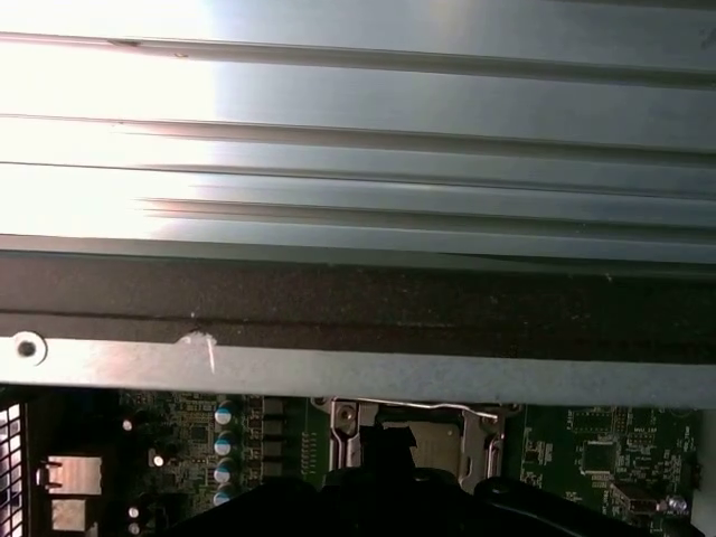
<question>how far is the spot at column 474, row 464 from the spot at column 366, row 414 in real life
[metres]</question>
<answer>0.058 m.</answer>
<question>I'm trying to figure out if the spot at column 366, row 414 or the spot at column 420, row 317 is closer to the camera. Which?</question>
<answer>The spot at column 420, row 317.</answer>
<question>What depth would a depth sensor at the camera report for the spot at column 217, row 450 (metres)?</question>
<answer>0.207 m.</answer>
